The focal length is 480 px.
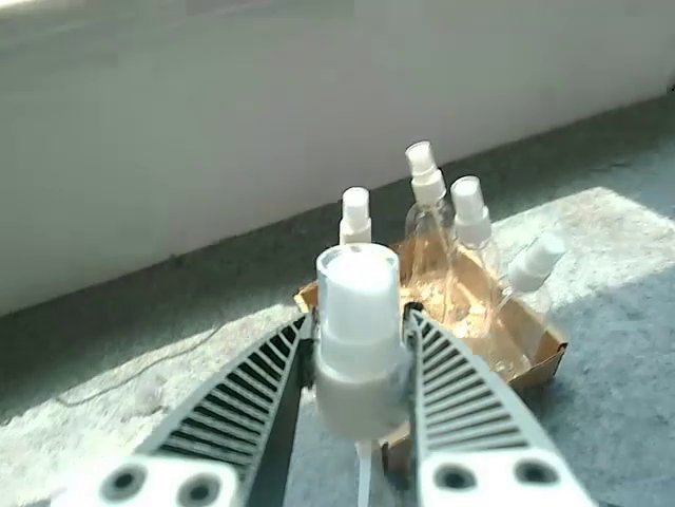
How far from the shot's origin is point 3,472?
14.52 inches

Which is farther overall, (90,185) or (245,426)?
(90,185)

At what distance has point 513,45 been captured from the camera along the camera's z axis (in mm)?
504

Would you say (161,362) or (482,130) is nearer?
(161,362)

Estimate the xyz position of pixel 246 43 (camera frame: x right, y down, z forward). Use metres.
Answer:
(-0.079, -0.181, 0.414)

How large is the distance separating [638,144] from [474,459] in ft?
1.978

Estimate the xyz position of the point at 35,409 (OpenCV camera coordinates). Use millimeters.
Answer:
(-258, 133, 407)

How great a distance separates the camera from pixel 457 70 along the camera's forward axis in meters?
0.500

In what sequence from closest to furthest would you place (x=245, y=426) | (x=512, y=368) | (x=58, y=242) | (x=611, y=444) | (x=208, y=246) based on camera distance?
(x=245, y=426) < (x=611, y=444) < (x=512, y=368) < (x=58, y=242) < (x=208, y=246)

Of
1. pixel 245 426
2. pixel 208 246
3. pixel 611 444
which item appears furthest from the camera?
pixel 208 246

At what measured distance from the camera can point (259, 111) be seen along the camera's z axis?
0.456 metres

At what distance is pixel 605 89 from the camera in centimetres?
58.7

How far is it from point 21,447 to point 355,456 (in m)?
0.271

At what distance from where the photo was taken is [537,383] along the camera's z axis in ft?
1.180

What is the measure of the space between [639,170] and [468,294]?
27.8 centimetres

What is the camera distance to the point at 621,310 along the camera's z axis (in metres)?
0.399

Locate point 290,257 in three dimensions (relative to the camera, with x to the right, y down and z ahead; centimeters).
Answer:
(-4.9, 0.4, 49.9)

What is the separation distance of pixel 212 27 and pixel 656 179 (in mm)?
470

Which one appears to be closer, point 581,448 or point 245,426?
point 245,426

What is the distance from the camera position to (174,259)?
52.0 centimetres

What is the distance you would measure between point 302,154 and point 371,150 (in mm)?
80

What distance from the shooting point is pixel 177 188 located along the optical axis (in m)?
0.477

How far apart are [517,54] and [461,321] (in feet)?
0.995
